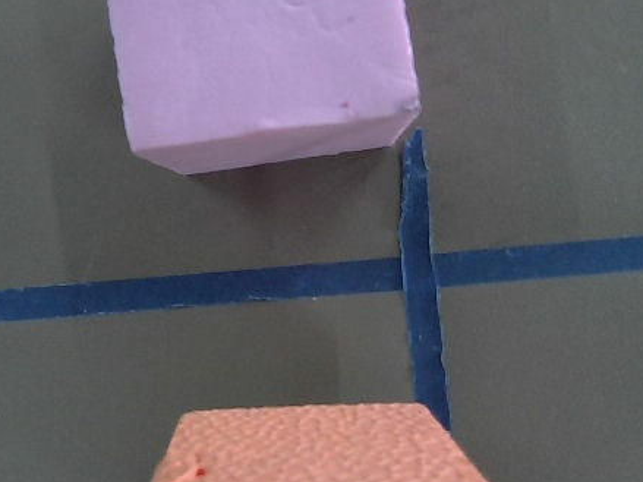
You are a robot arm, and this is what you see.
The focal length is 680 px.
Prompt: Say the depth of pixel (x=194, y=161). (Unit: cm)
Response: Estimated at 17.1 cm.

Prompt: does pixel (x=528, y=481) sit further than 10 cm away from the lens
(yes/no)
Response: Yes

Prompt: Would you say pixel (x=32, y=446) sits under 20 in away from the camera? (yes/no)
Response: Yes

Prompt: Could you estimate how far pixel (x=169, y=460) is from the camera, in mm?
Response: Roughly 116 mm.

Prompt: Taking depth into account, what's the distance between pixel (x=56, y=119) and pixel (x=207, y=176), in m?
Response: ~0.049 m

